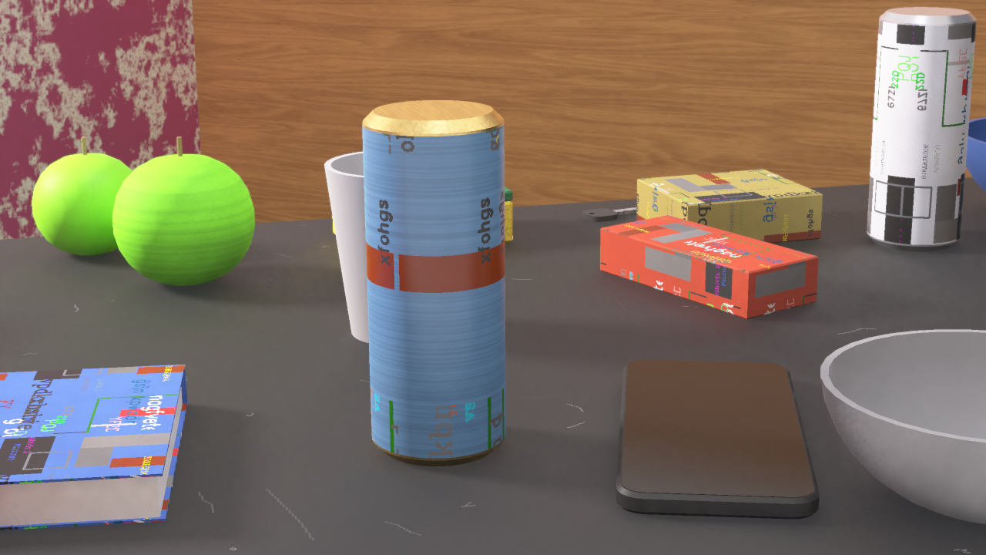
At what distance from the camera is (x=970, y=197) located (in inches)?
40.71

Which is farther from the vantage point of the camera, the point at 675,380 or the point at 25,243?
the point at 25,243

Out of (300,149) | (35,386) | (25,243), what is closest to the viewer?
(35,386)

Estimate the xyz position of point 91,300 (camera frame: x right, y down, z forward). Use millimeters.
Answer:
(-210, 12, 823)

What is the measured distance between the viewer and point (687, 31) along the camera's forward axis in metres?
4.145

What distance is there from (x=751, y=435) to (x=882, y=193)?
337mm

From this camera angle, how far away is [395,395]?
598 millimetres

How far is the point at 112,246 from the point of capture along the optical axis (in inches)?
35.37

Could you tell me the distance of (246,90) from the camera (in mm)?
4759

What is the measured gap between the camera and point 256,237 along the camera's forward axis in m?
0.947

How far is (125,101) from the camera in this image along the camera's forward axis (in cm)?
451.9

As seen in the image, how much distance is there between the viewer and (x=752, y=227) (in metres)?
0.917

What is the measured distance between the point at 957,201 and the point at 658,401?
334mm

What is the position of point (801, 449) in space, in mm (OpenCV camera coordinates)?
(117, 65, 598)

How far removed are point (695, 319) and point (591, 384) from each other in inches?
4.32

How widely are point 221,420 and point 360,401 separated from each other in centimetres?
6.0

